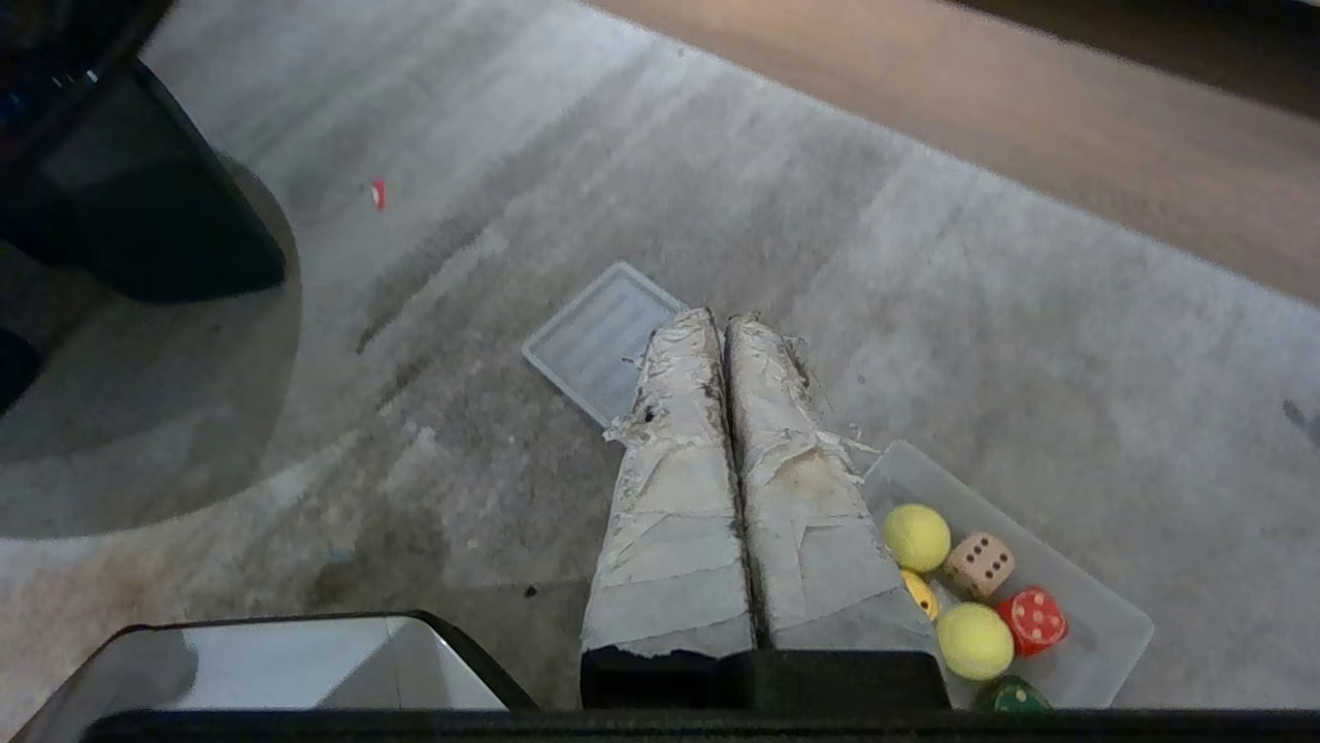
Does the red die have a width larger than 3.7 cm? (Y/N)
Y
